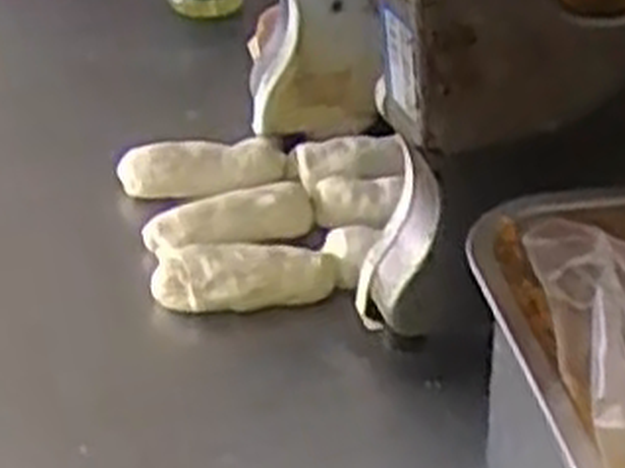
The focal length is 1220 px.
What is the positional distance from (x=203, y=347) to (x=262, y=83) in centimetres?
22.4

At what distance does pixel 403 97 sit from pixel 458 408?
0.695 feet

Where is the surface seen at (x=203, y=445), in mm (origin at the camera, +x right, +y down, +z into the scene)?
(-69, 133, 775)

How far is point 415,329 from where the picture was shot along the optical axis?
0.725 m

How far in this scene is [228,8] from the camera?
115.4 cm

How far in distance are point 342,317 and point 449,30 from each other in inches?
9.31

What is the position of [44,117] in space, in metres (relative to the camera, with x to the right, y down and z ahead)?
(-0.234, -0.102, 1.072)

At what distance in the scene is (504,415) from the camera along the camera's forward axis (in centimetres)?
63.6

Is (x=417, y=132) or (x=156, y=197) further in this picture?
(x=156, y=197)

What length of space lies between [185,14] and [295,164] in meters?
0.315

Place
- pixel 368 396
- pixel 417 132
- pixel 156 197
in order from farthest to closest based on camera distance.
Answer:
pixel 156 197, pixel 368 396, pixel 417 132

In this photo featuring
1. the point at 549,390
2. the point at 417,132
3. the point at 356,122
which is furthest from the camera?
the point at 356,122

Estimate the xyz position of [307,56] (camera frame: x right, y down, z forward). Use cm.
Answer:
(-0.4, -13.0, 89.1)

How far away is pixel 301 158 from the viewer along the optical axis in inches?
34.46

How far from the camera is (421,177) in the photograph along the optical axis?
2.191 feet

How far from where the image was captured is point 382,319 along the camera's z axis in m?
0.723

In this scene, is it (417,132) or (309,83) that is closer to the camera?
(417,132)

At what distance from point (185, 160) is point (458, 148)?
0.904 feet

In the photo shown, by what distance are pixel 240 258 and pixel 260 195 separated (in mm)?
73

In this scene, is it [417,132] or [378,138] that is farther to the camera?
[378,138]

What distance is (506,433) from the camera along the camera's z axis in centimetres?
63.1

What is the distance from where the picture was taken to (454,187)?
25.64 inches

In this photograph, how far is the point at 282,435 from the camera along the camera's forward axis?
76.6cm
